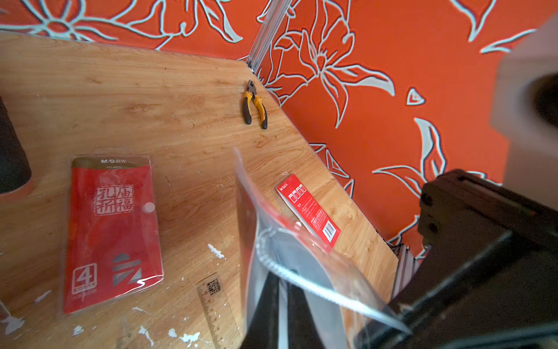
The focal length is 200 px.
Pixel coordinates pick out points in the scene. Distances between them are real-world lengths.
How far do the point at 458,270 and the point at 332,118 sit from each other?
1.792 feet

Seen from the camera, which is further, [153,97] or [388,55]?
[388,55]

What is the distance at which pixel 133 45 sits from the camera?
0.41 metres

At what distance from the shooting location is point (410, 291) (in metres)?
0.08

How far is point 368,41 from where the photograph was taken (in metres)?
0.48

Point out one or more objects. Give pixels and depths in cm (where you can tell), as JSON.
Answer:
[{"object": "loose red card", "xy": [308, 211], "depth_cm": 40.9}, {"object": "loose clear ruler", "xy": [211, 305]}]

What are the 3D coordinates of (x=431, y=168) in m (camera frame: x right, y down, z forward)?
(0.366, -0.002, 0.479)

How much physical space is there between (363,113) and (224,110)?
36.7cm

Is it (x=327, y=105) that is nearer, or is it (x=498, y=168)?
(x=498, y=168)

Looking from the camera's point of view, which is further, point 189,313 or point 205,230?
point 205,230

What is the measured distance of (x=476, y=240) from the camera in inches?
3.44

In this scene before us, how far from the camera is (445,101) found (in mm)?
431

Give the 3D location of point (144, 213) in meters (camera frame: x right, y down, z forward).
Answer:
(-0.172, 0.052, 0.244)

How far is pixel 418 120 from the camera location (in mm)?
468

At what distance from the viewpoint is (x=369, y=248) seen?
47.0 centimetres

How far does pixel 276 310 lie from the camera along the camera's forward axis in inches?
2.83

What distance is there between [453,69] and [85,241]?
66.0 cm

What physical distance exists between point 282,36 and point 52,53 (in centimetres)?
52.3
